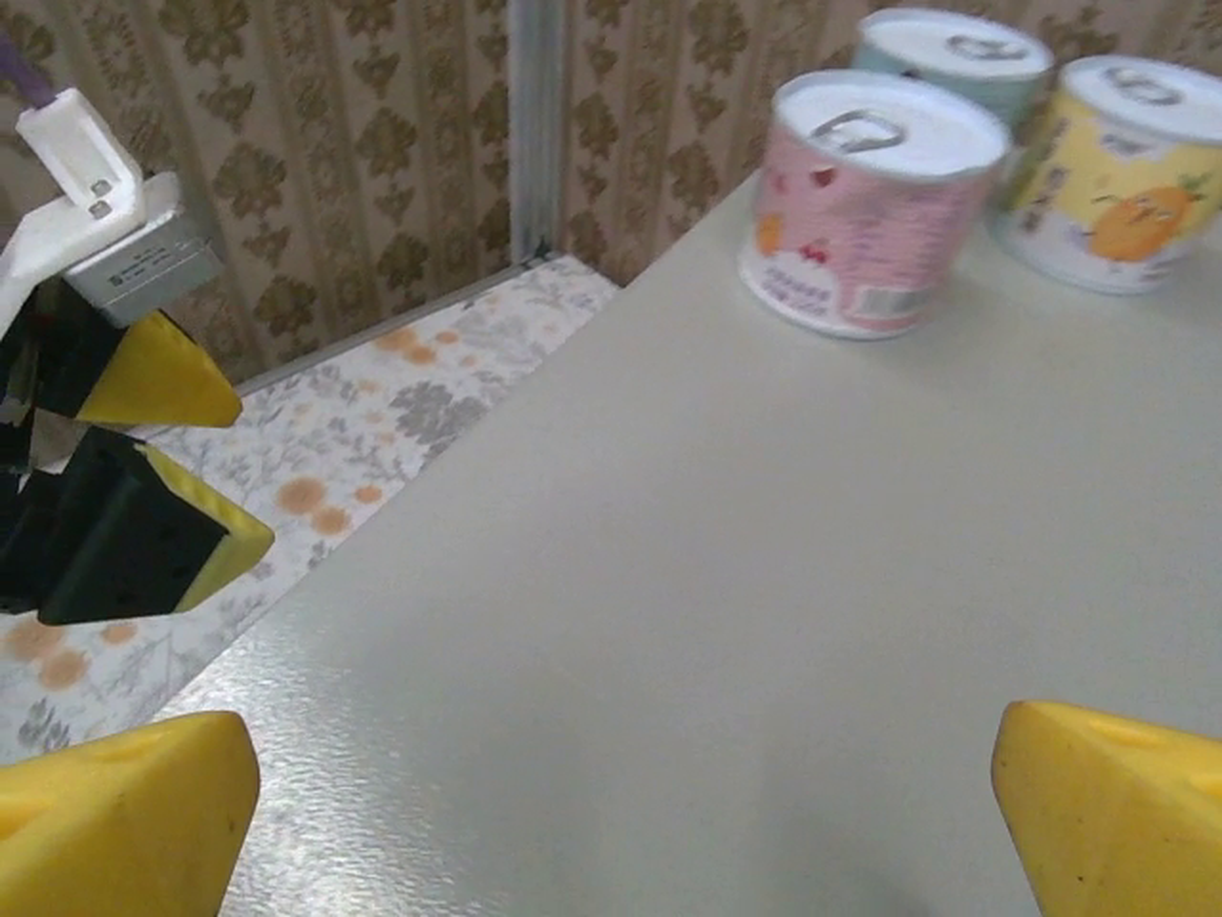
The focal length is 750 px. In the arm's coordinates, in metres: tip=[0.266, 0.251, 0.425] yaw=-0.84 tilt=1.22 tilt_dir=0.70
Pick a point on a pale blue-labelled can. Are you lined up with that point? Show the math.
Pale blue-labelled can: at (955, 48)
Going straight down, the gripper lands at: (595, 885)
Error right in the picture ≈ 0.139 m
Error up in the picture ≈ 0.284 m
Picture right, in the arm's axes = (cos(yaw), sin(yaw)) = (cos(-0.84), sin(-0.84)) = (0.667, -0.745)
Picture up, in the arm's axes = (-sin(yaw), cos(yaw)) = (0.745, 0.667)
Move = error right × picture right + error up × picture up = 0.139 × (0.667, -0.745) + 0.284 × (0.745, 0.667) = (0.304, 0.086) m
New position = tip + move = (0.266, 0.251) + (0.304, 0.086) = (0.570, 0.337) m
Length of the move = √(0.304² + 0.086²) = 0.316 m
Lined up (within 0.02 m)? 0.316 ≥ 0.02, so no
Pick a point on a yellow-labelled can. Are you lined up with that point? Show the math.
Yellow-labelled can: at (1140, 172)
Going straight down, the gripper lands at: (595, 885)
Error right in the picture ≈ 0.189 m
Error up in the picture ≈ 0.214 m
Picture right, in the arm's axes = (cos(yaw), sin(yaw)) = (cos(-0.84), sin(-0.84)) = (0.667, -0.745)
Picture up, in the arm's axes = (-sin(yaw), cos(yaw)) = (0.745, 0.667)
Move = error right × picture right + error up × picture up = 0.189 × (0.667, -0.745) + 0.214 × (0.745, 0.667) = (0.285, 0.002) m
New position = tip + move = (0.266, 0.251) + (0.285, 0.002) = (0.551, 0.253) m
Length of the move = √(0.285² + 0.002²) = 0.285 m
Lined up (within 0.02 m)? 0.285 ≥ 0.02, so no
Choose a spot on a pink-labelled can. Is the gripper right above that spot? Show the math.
Pink-labelled can: at (869, 201)
Going straight down, the gripper lands at: (595, 885)
Error right in the picture ≈ 0.081 m
Error up in the picture ≈ 0.179 m
Picture right, in the arm's axes = (cos(yaw), sin(yaw)) = (cos(-0.84), sin(-0.84)) = (0.667, -0.745)
Picture up, in the arm's axes = (-sin(yaw), cos(yaw)) = (0.745, 0.667)
Move = error right × picture right + error up × picture up = 0.081 × (0.667, -0.745) + 0.179 × (0.745, 0.667) = (0.187, 0.059) m
New position = tip + move = (0.266, 0.251) + (0.187, 0.059) = (0.453, 0.310) m
Length of the move = √(0.187² + 0.059²) = 0.196 m
Lined up (within 0.02 m)? 0.196 ≥ 0.02, so no
